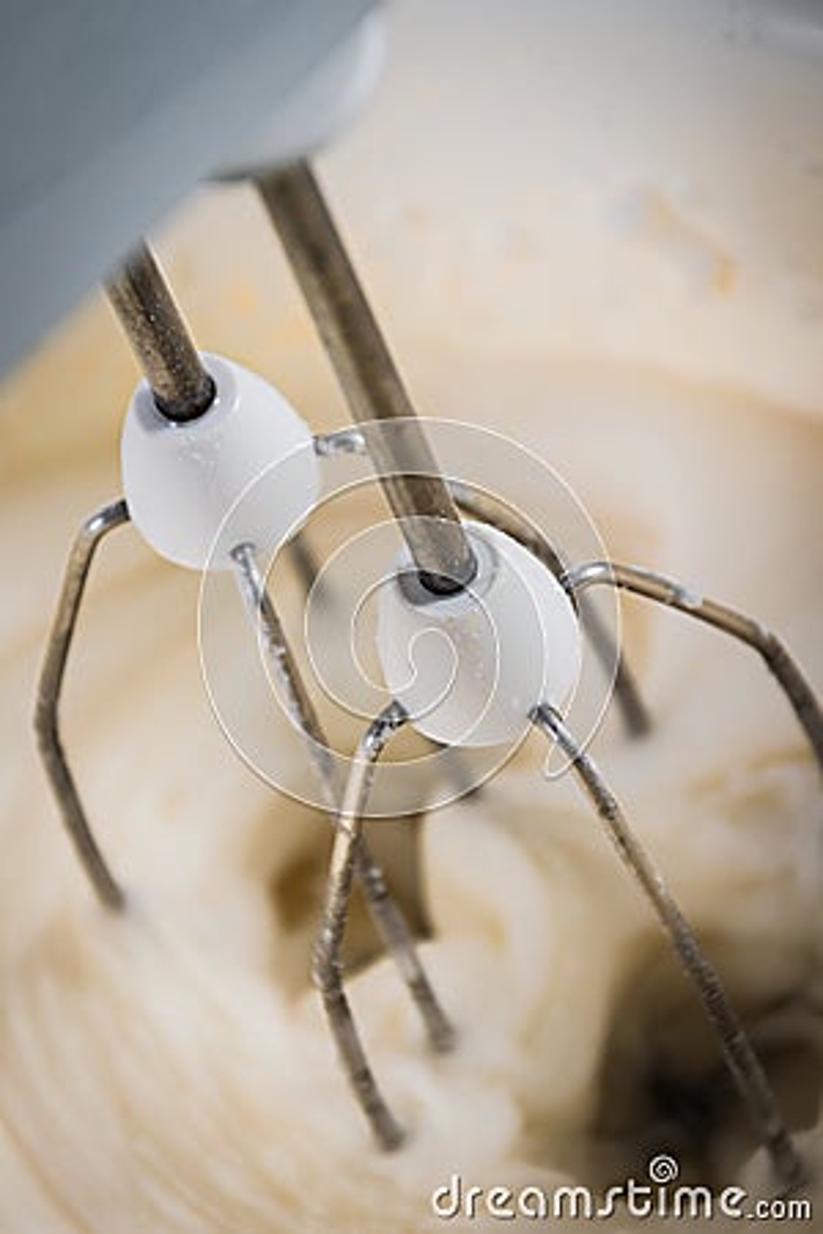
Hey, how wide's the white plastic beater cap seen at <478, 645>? 0.017 m.
